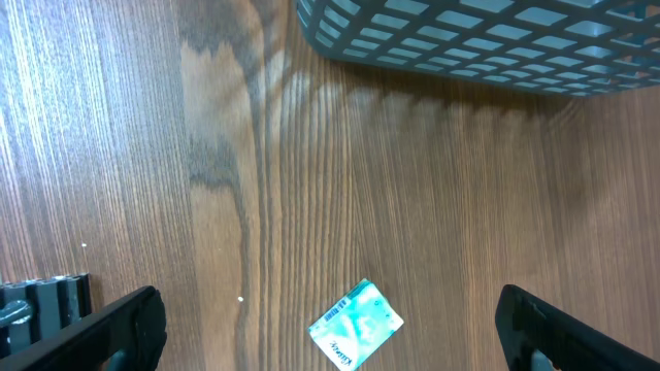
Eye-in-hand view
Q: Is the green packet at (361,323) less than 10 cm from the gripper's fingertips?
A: No.
